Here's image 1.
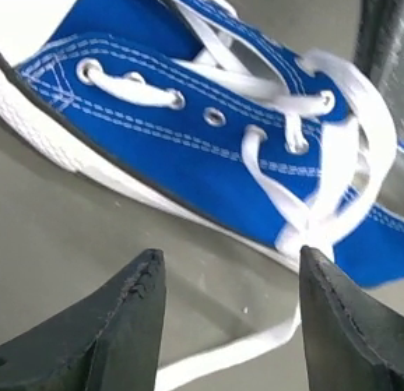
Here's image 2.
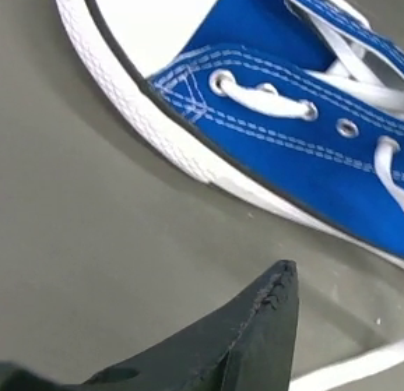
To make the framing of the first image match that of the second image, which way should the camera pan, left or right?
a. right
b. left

b

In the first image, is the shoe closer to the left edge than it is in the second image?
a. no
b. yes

b

